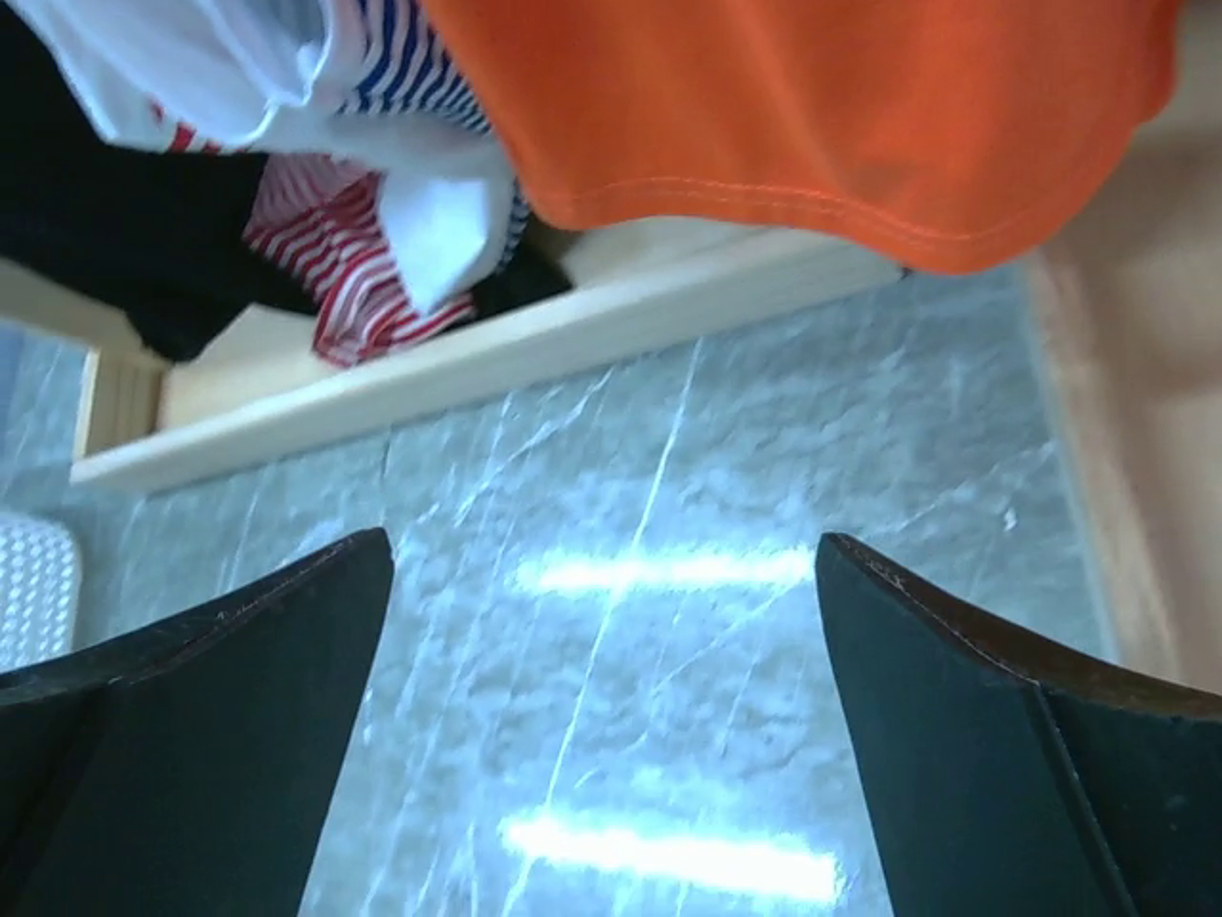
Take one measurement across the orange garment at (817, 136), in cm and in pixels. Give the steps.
Physical size ≈ 15.7 cm
Endpoints: (503, 136), (1129, 136)
Apparent size = 1129 - 503 = 626 px
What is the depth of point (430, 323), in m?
0.426
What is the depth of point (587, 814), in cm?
35.0
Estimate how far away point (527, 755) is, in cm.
37.1
